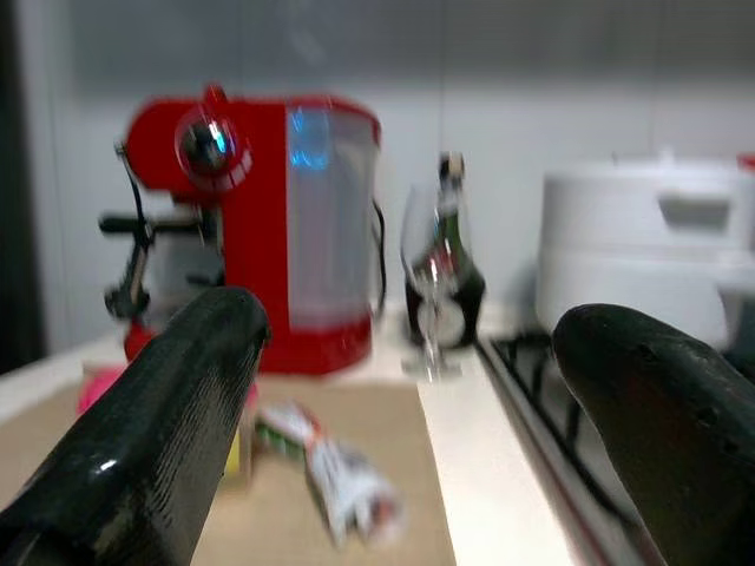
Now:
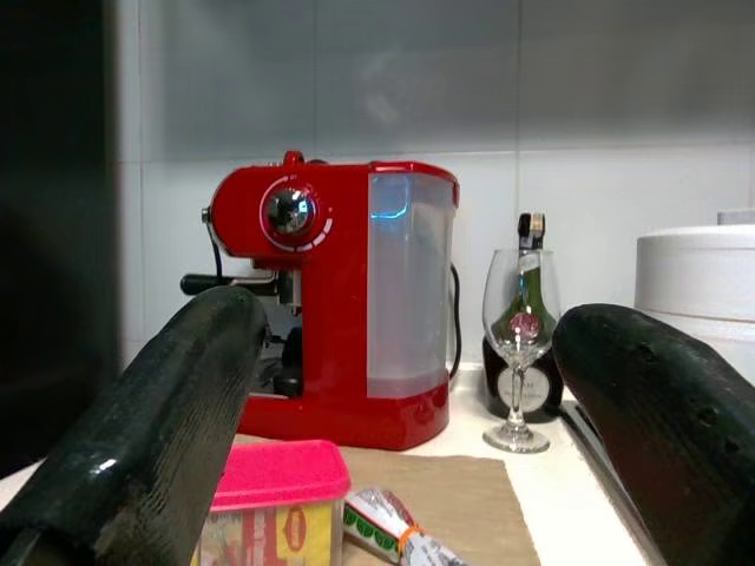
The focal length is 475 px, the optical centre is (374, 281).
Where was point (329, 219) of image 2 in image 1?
[248, 156]
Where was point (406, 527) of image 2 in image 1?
[312, 433]
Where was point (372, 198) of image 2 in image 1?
[291, 136]
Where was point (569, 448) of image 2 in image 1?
[479, 377]
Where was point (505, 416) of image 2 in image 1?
[423, 348]
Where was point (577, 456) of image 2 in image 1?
[486, 384]
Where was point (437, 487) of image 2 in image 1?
[351, 408]
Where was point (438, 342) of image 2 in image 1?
[359, 279]
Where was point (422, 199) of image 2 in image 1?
[343, 138]
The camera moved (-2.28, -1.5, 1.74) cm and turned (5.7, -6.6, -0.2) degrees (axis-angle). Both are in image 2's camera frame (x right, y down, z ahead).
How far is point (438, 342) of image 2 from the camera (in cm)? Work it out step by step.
Match in image 1: (359, 279)
Lens distortion: small
Without the rotation = (359, 279) rotated by (-5.7, 6.6, 0.2) degrees = (414, 327)
Shift in x = 414 - 438 = -24 px
Pixels from centre = 414 - 374 = 40 px
Depth = (focal length * move right - pixels from centre * move ahead) / shift = (475 * (-2.28) - 40 * 1.74) / (-24) = (-1083 - 69.6) / (-24) = -1152.6 / (-24) = 48.0 cm
